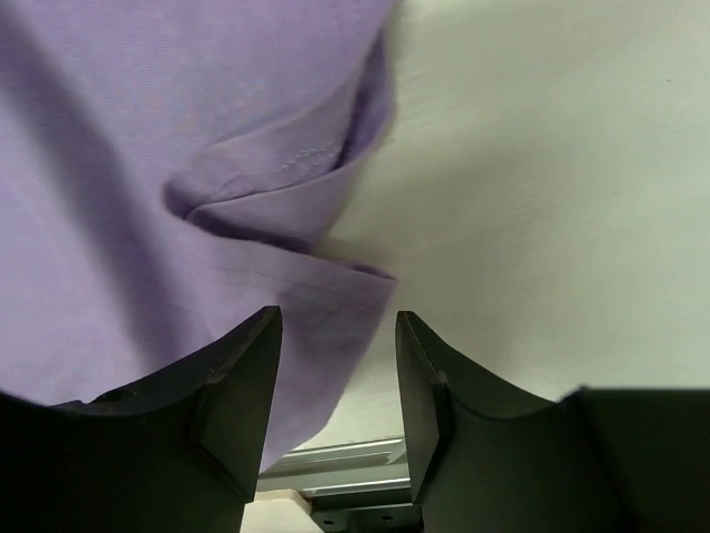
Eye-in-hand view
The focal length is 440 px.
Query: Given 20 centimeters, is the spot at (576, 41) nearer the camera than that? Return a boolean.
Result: True
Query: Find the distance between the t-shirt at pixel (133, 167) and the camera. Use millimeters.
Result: 143 millimeters
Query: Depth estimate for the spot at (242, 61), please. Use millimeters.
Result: 120 millimeters
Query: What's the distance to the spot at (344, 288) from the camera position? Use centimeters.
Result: 16.2 centimeters
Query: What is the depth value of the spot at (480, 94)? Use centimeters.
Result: 12.0 centimeters
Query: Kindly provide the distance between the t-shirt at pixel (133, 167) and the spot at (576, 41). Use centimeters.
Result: 13.6 centimeters
